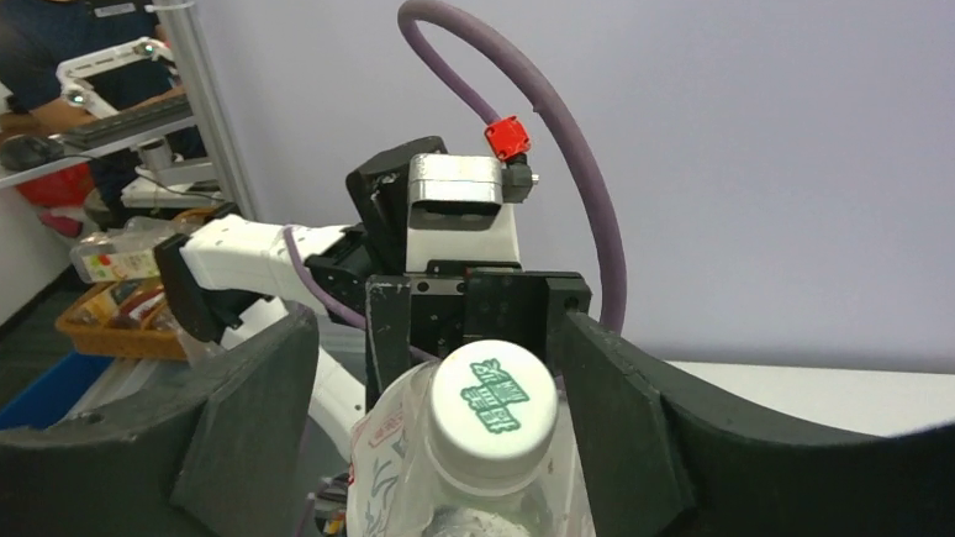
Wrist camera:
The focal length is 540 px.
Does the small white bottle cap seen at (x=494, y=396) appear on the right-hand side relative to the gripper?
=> yes
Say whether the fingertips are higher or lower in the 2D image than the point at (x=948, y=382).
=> higher
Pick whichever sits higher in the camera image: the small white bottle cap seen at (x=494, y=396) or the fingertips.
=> the fingertips
